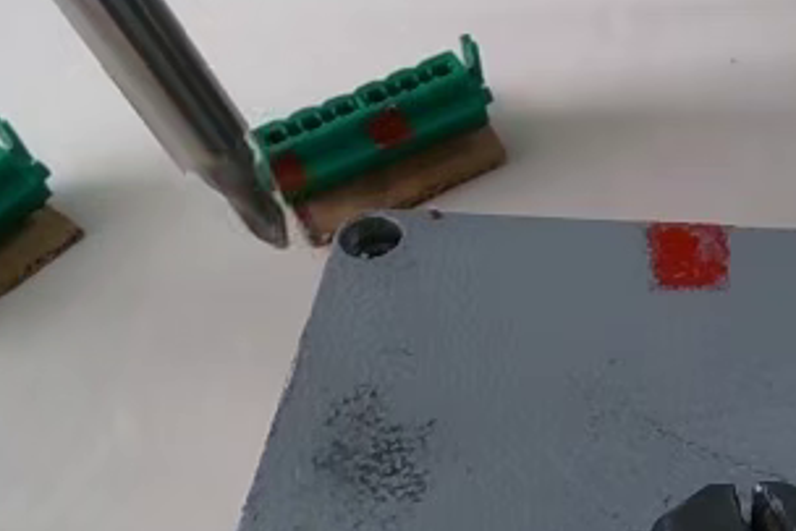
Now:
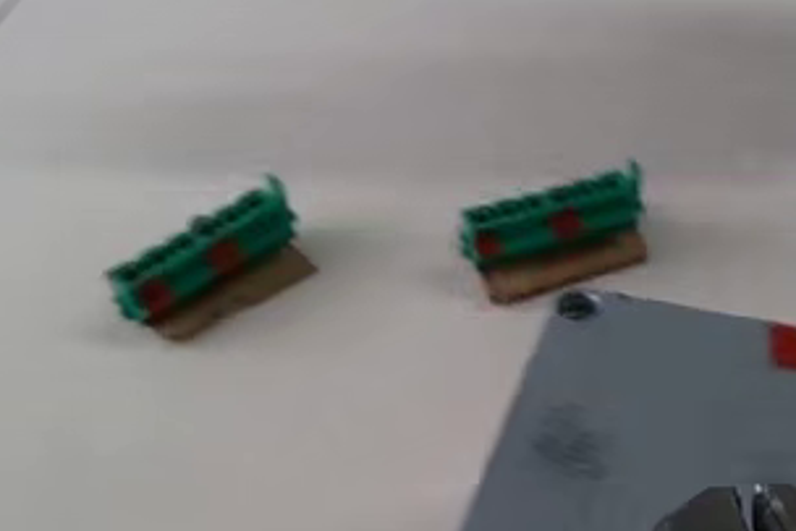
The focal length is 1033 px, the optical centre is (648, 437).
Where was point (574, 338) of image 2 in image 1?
[370, 285]
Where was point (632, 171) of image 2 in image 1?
[467, 50]
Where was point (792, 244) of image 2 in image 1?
[687, 117]
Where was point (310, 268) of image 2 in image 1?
[75, 231]
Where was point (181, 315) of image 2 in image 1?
out of view
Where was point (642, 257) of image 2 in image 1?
[501, 161]
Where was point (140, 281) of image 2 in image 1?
out of view
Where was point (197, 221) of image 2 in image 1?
out of view
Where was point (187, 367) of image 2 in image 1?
out of view
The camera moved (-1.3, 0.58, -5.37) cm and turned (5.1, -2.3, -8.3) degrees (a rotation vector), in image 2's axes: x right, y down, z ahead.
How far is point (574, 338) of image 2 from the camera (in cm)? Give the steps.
Same point in image 1: (370, 285)
Lens distortion: small
With the camera's turn undone = (370, 285) rotated by (-5.1, 2.3, 8.3) degrees = (434, 344)
Shift in x = 434 − 574 = -140 px
Pixels from centre = 434 − 648 = -214 px
Depth = (focal length × move right − pixels from centre × move ahead) / shift = (1033 × (-1.3) − (-214) × (-5.37)) / (-140) = (-1342.9 − 1149.18) / (-140) = -2492.08 / (-140) = 17.8 cm
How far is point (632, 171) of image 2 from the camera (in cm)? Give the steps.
Same point in image 1: (467, 50)
Lens distortion: small
With the camera's turn undone = (467, 50) rotated by (-5.1, 2.3, 8.3) degrees = (563, 135)
Shift in x = 563 − 632 = -69 px
Pixels from centre = 563 − 648 = -85 px
Depth = (focal length × move right − pixels from centre × move ahead) / shift = (1033 × (-1.3) − (-85) × (-5.37)) / (-69) = (-1342.9 − 456.45) / (-69) = -1799.35 / (-69) = 26.1 cm
